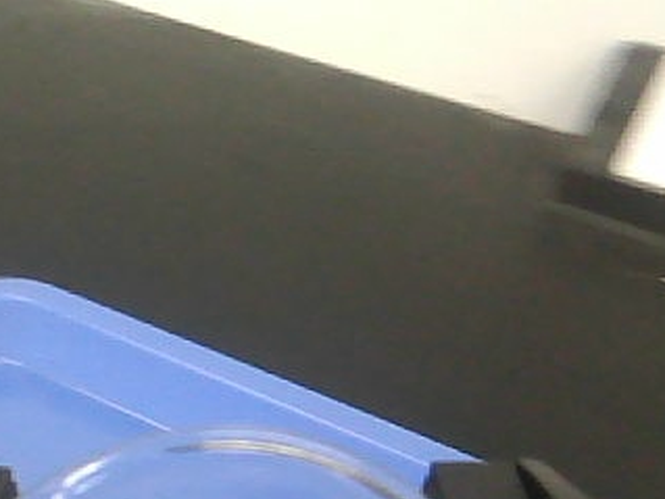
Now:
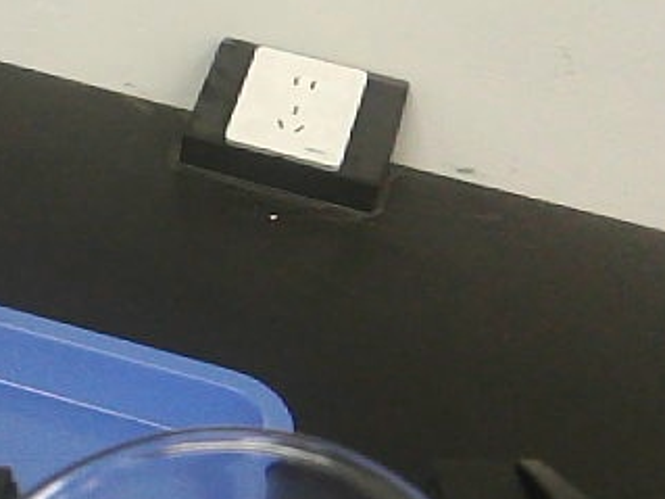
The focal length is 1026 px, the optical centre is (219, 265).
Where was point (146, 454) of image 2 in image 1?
moved
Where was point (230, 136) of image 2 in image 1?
[627, 171]
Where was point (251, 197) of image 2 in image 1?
[647, 252]
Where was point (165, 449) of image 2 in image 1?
moved
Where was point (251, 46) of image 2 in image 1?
[653, 54]
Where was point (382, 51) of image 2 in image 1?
out of view
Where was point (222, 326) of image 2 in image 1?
[616, 440]
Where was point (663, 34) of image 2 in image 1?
out of view
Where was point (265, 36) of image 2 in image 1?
out of view
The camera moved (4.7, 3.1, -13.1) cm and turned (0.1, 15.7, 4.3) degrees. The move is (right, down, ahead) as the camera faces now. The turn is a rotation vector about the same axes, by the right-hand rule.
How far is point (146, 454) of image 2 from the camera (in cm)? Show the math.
Same point in image 1: it moved, so can't triangulate
Estimated depth ≈ 11.1 cm
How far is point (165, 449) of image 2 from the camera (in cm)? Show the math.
Same point in image 1: it moved, so can't triangulate
Estimated depth ≈ 11.1 cm
